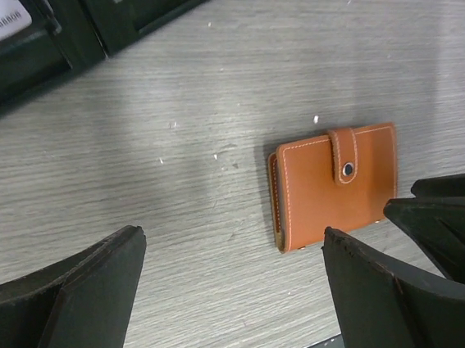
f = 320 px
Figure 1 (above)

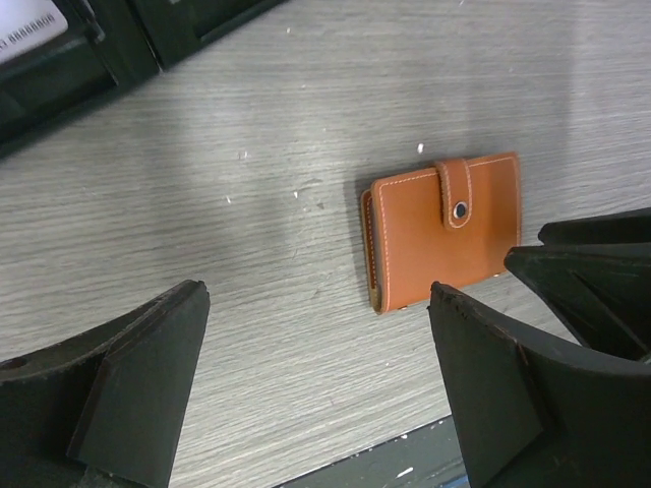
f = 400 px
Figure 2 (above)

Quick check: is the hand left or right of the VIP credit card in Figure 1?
right

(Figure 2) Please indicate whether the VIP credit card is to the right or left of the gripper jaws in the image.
left

